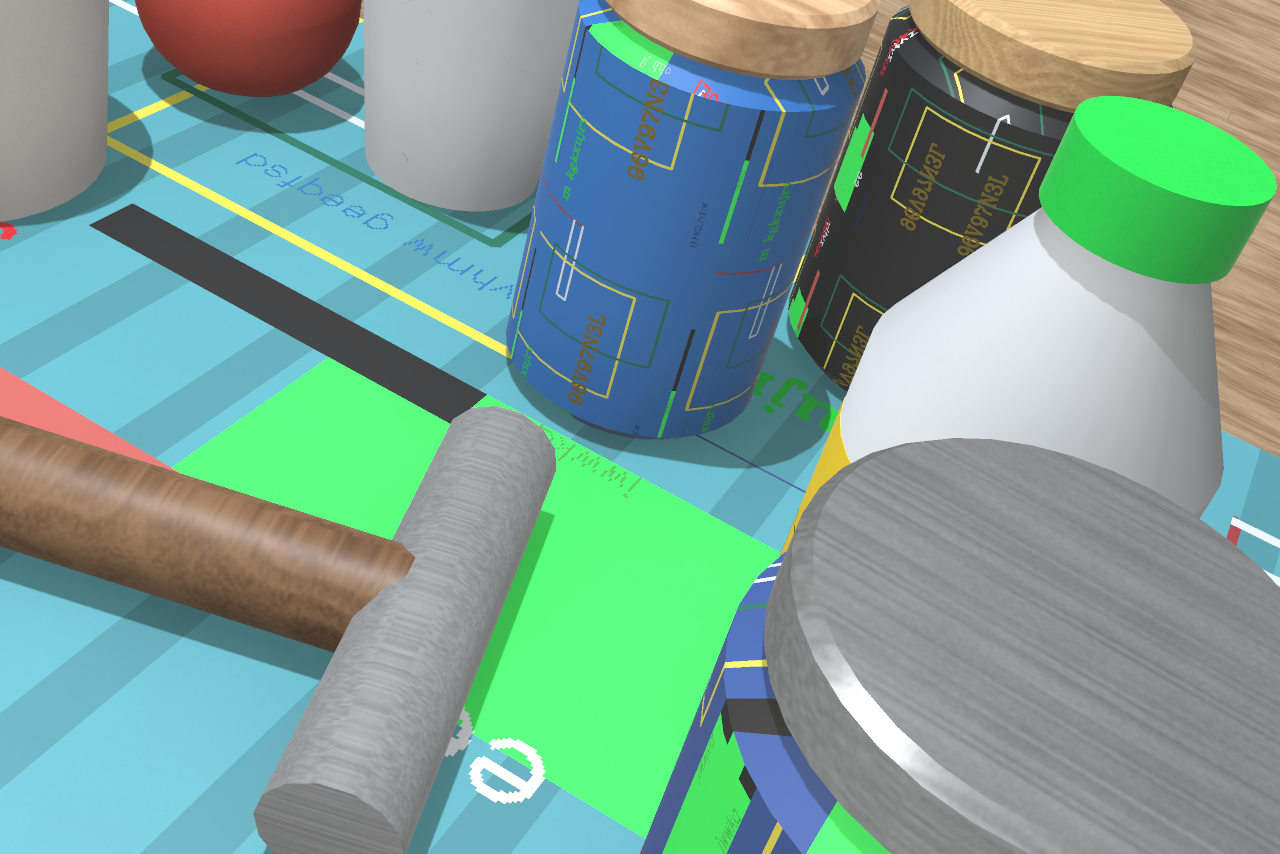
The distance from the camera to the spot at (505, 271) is 16.6 inches.
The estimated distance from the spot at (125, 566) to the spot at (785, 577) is 6.4 inches.
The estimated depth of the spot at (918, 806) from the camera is 6.0 inches.
